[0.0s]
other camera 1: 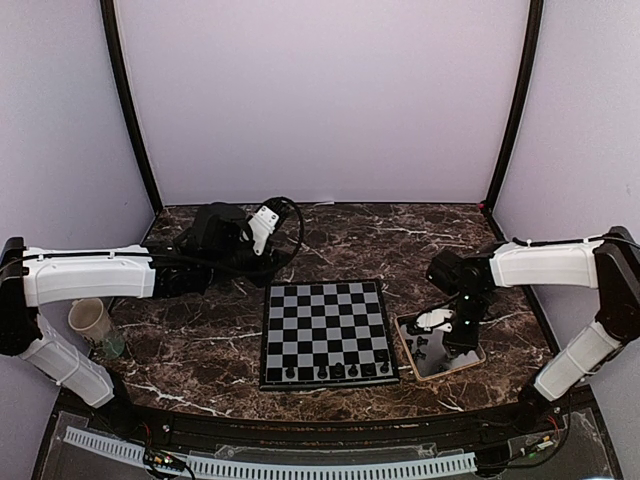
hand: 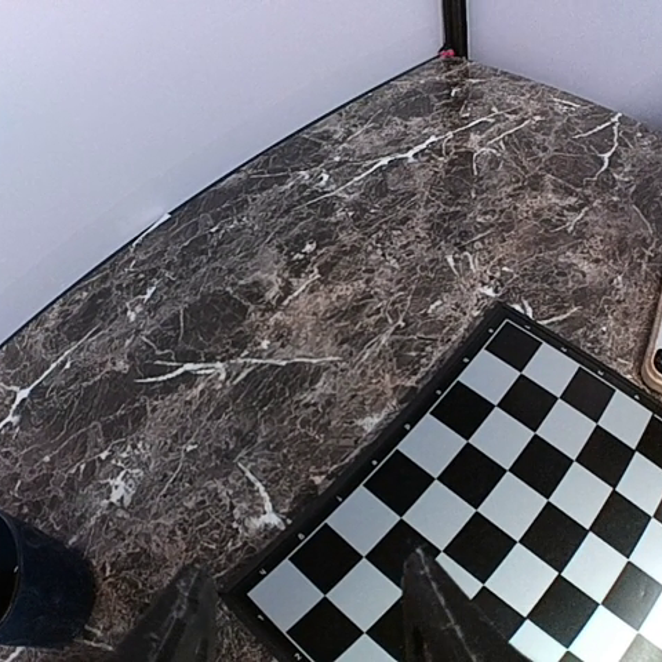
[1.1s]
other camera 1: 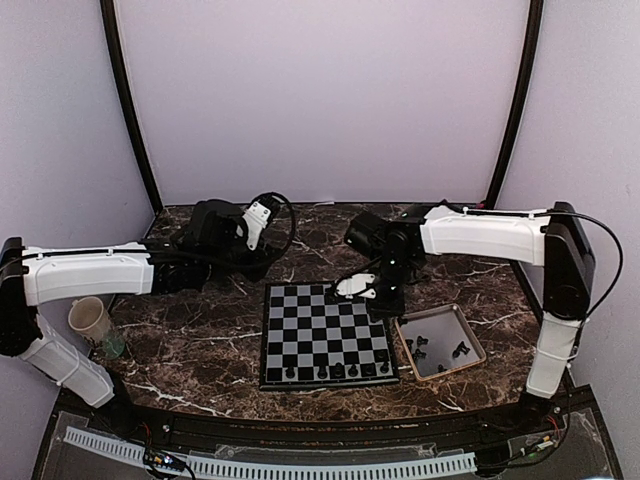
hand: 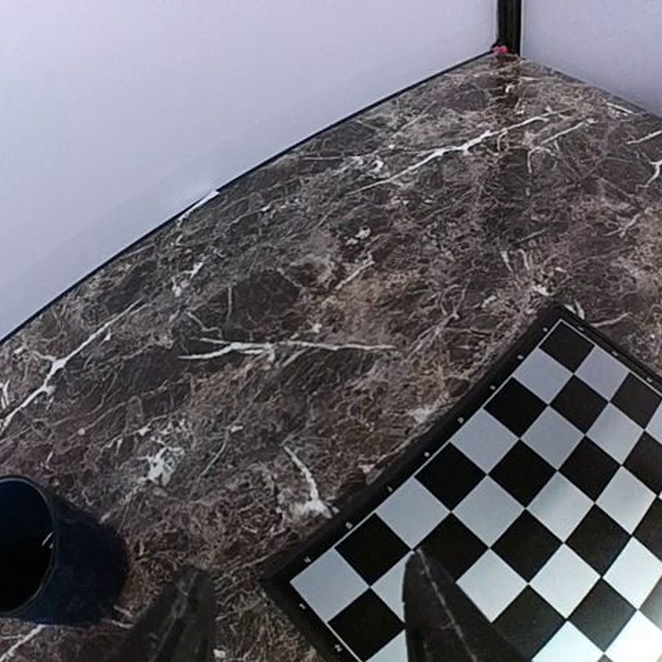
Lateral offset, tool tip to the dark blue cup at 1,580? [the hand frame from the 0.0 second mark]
8.8 inches to the left
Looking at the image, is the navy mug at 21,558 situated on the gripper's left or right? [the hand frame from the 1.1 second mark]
left
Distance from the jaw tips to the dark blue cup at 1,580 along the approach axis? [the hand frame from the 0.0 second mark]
approximately 4.3 inches
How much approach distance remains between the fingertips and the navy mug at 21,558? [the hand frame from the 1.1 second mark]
approximately 4.7 inches
